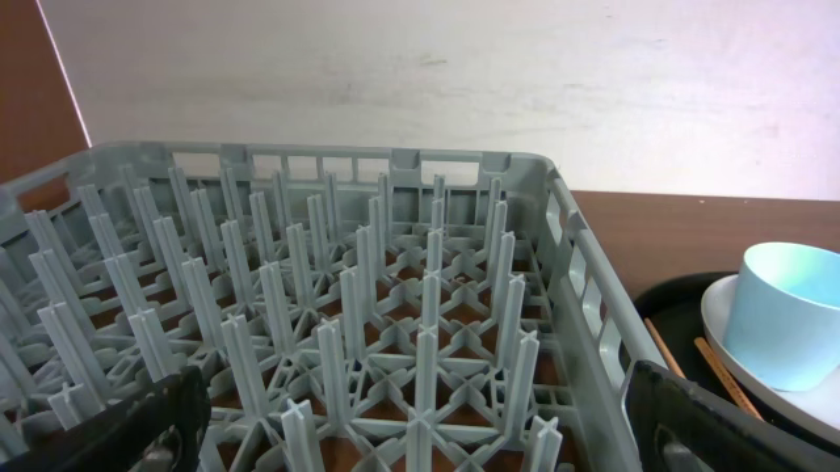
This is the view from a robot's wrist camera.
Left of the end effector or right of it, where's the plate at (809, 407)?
right
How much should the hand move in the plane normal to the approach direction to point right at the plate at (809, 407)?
26.7 cm right, 16.0 cm down
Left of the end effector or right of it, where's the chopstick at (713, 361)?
right
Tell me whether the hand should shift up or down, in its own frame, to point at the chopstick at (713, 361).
down
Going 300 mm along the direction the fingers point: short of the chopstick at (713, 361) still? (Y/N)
N
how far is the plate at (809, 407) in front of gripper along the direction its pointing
13.9 cm
